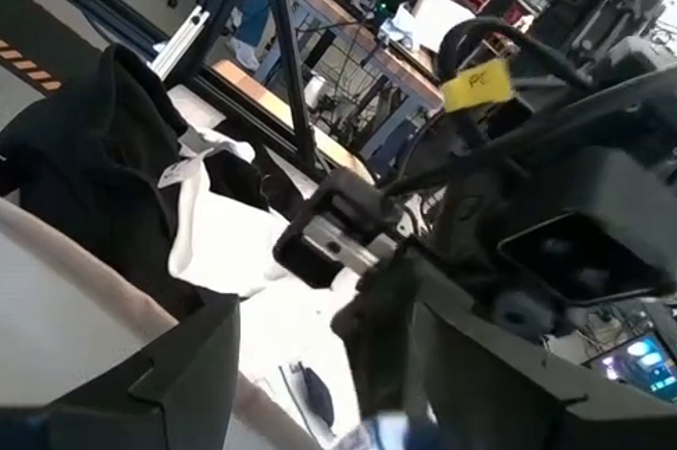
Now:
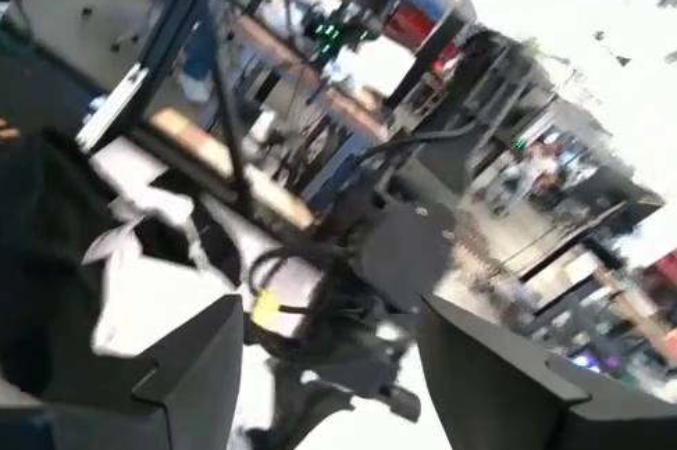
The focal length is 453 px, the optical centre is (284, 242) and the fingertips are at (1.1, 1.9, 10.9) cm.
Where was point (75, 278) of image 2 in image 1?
[150, 199]
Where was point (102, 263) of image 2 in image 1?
[176, 188]
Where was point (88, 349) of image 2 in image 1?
[162, 273]
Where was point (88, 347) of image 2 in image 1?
[162, 271]
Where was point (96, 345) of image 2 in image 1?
[170, 269]
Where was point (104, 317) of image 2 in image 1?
[178, 243]
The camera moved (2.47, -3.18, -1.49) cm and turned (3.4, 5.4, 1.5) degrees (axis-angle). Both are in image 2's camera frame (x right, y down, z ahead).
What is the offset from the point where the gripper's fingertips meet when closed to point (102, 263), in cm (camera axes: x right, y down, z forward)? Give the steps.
Match in image 1: (176, 188)
Lens distortion: small
With the camera's turn undone = (176, 188) rotated by (-3.4, -5.4, -1.5) degrees = (129, 217)
Disparity in y = 217 - 263 = -46 px
Pixels from centre = 217 - 242 = -25 px
Depth = (focal length * move down - pixels from centre * move ahead) / disparity = (453 * (-3.18) - (-25) * (-1.49)) / (-46) = (-1440.54 - 37.25) / (-46) = -1477.79 / (-46) = 32.1 cm
Right of the camera = (x - centre x) * depth / focal length = (102 - 284) * 32.1 / 453 = -12.9 cm
Down from the camera = (y - centre y) * depth / focal length = (263 - 242) * 32.1 / 453 = 1.5 cm
From the fingertips = (right, down, depth) - fingertips = (-12.9, 1.5, 32.1) - (1.1, 1.9, 10.9) = (-14.0, -0.4, 21.2) cm
Between the fingers? no
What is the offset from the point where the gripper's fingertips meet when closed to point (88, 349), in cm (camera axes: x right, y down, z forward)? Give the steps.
Match in image 1: (162, 273)
Lens distortion: small
With the camera's turn undone = (162, 273) rotated by (-3.4, -5.4, -1.5) degrees = (115, 305)
Disparity in y = 305 - 349 = -44 px
Pixels from centre = 305 - 242 = 63 px
Depth = (focal length * move down - pixels from centre * move ahead) / disparity = (453 * (-3.18) - 63 * (-1.49)) / (-44) = (-1440.54 - (-93.87)) / (-44) = -1346.67 / (-44) = 30.6 cm
Right of the camera = (x - centre x) * depth / focal length = (88 - 284) * 30.6 / 453 = -13.2 cm
Down from the camera = (y - centre y) * depth / focal length = (349 - 242) * 30.6 / 453 = 7.2 cm
From the fingertips = (right, down, depth) - fingertips = (-13.2, 7.2, 30.6) - (1.1, 1.9, 10.9) = (-14.3, 5.3, 19.7) cm
Between the fingers? no
